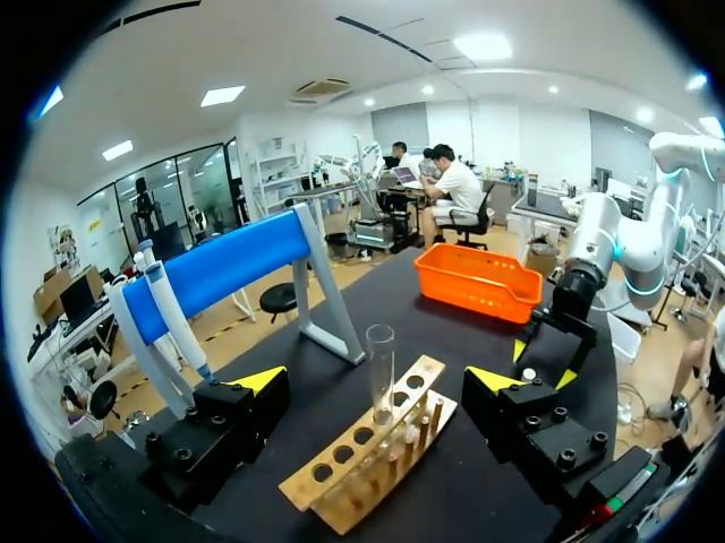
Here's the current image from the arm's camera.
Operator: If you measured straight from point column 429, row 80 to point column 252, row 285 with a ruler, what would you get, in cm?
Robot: Around 415.3 centimetres, point to point.
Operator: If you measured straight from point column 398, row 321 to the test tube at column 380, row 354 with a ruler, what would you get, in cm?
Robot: Around 33.5 centimetres, point to point.
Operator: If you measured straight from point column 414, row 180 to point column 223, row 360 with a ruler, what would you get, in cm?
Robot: Around 261.0 centimetres, point to point.
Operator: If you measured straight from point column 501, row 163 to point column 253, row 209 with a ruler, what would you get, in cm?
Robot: Around 509.6 centimetres, point to point.
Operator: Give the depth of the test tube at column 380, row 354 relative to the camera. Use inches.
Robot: The camera is 6.8 inches from the test tube at column 380, row 354.
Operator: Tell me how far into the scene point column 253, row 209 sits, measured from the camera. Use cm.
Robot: About 428.7 centimetres.
